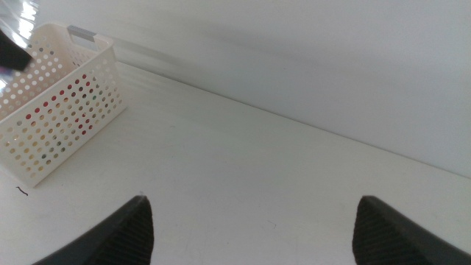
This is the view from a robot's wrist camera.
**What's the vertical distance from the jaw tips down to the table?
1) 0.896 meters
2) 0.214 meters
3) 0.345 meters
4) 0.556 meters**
3)

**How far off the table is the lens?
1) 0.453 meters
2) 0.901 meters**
1)

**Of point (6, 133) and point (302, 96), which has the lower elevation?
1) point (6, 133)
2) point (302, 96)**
2)

